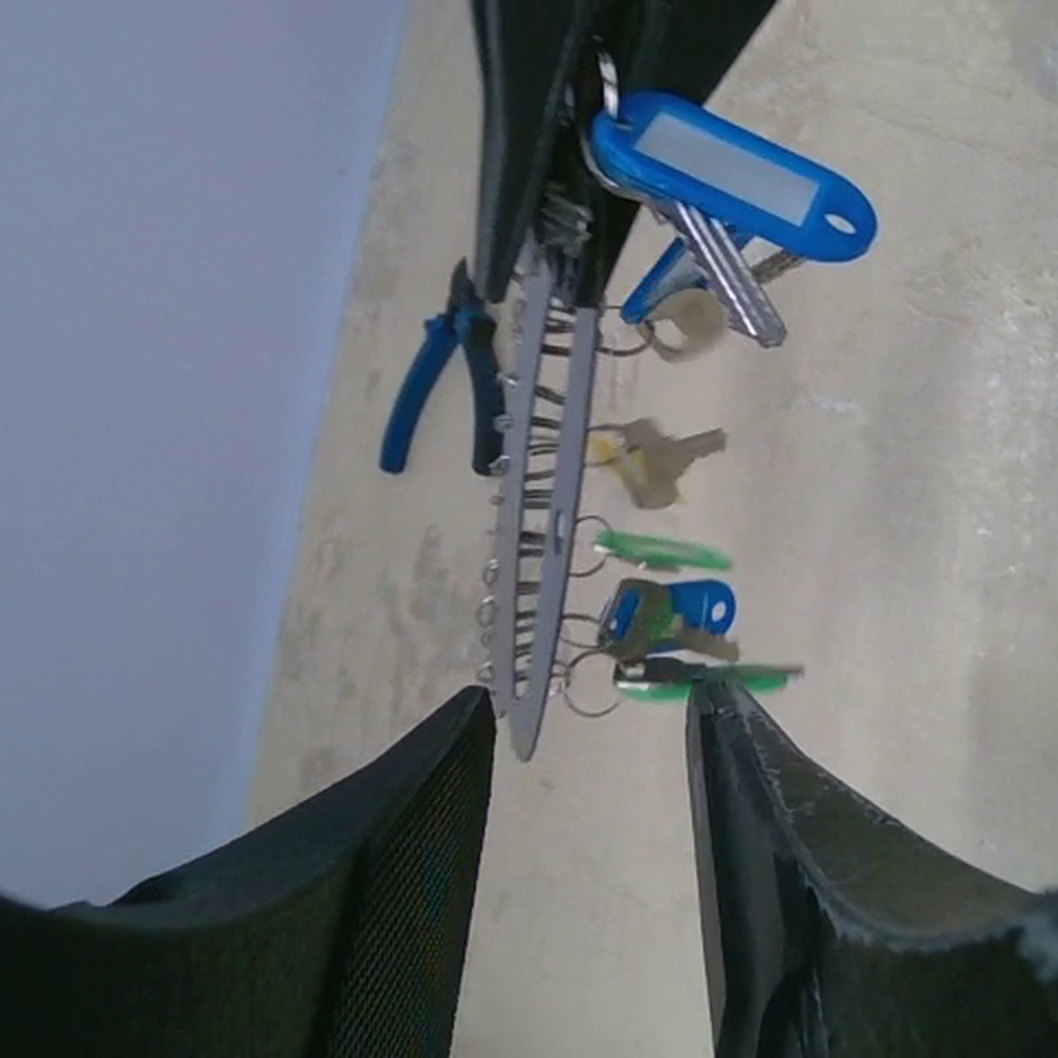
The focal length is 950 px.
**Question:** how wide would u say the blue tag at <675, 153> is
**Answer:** ~1.6 centimeters.

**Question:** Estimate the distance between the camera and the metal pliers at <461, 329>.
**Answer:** ~58.4 centimeters.

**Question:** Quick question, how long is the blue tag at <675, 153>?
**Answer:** ~4.9 centimeters.

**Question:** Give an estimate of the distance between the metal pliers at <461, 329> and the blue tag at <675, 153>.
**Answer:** ~45.1 centimeters.

